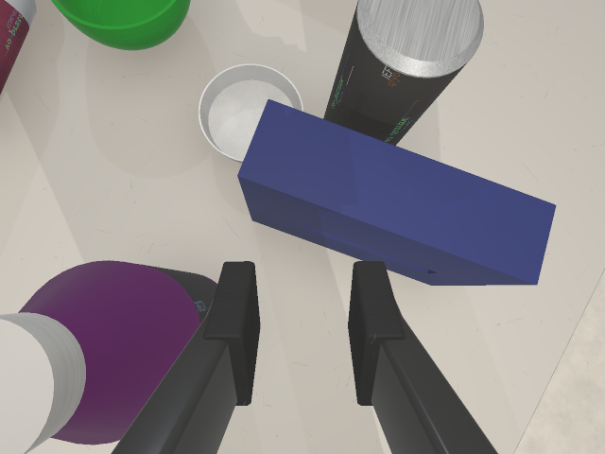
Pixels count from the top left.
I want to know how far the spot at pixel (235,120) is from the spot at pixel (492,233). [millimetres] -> 188 millimetres
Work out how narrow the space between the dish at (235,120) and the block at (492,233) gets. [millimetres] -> 4 millimetres
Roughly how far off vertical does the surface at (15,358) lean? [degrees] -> 90°
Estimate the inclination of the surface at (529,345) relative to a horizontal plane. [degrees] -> 0°
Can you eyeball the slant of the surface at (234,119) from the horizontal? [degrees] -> 0°
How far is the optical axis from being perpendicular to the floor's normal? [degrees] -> 80°
